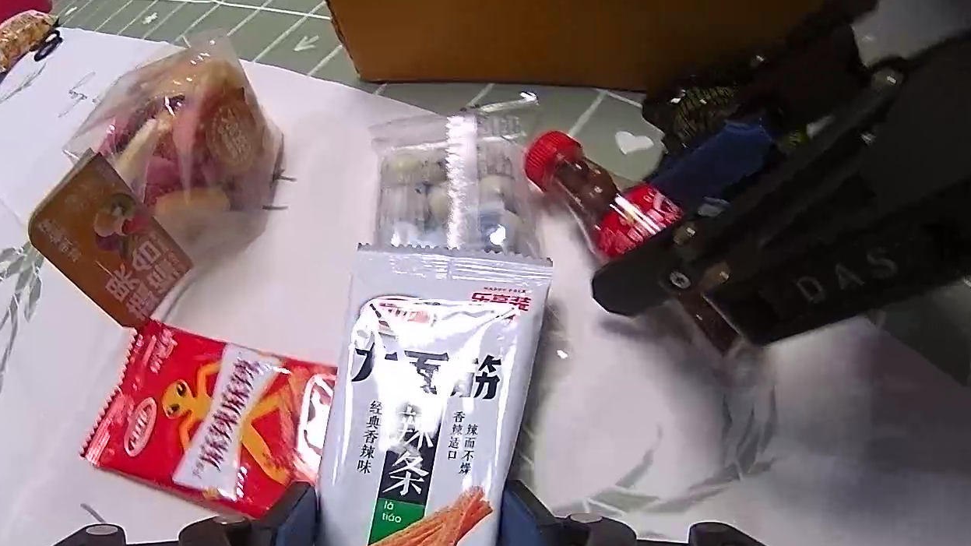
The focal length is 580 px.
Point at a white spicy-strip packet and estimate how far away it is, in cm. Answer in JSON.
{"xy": [438, 359], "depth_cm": 16.0}
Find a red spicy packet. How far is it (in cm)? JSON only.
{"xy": [216, 422], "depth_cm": 19.0}
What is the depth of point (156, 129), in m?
0.191
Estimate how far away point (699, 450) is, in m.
0.161
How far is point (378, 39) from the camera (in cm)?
23.4
